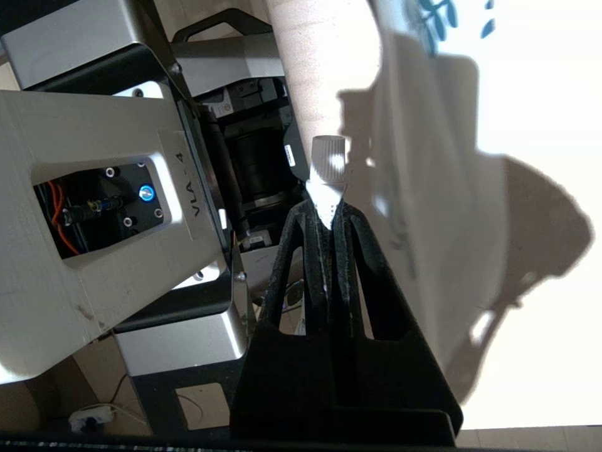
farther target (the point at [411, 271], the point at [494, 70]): point at [411, 271]
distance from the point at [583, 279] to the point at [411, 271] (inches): 3.7
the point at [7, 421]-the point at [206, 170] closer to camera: point at [206, 170]
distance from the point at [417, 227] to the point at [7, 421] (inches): 64.2
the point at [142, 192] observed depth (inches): 16.4
